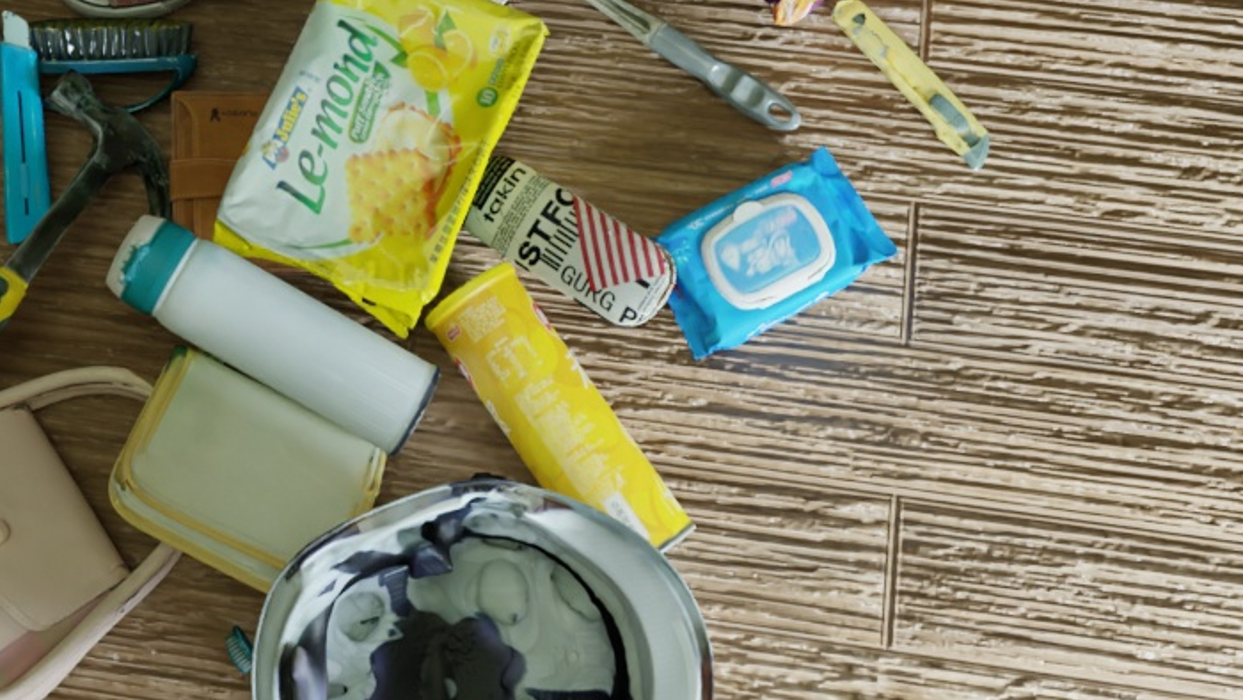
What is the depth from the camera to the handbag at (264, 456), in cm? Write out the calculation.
Edges: (153, 389), (372, 506)
Physical span parallel to the image plane: about 16.6 cm
Span in the image = sqrt((372 - 153)^2 + (506 - 389)^2) = 248 px
Focal length: about 1630 px
Distance = focal length * physical span / span in the image = 1630 * 16.6 / 248 = 109.1 cm
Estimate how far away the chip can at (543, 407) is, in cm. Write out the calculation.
Edges: (473, 279), (665, 552)
Physical span parallel to the image plane: about 22.1 cm
Span in the image = sqrt((665 - 473)^2 + (552 - 279)^2) = 334 px
Distance = focal length * physical span / span in the image = 1630 * 22.1 / 334 = 107.9 cm
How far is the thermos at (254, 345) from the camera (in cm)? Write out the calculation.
Edges: (119, 246), (421, 415)
Physical span parallel to the image plane: about 22.7 cm
Span in the image = sqrt((421 - 119)^2 + (415 - 246)^2) = 346 px
Distance = focal length * physical span / span in the image = 1630 * 22.7 / 346 = 106.9 cm
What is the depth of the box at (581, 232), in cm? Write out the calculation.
Edges: (477, 189), (666, 301)
Physical span parallel to the image plane: about 14.8 cm
Span in the image = sqrt((666 - 477)^2 + (301 - 189)^2) = 220 px
Distance = focal length * physical span / span in the image = 1630 * 14.8 / 220 = 109.7 cm
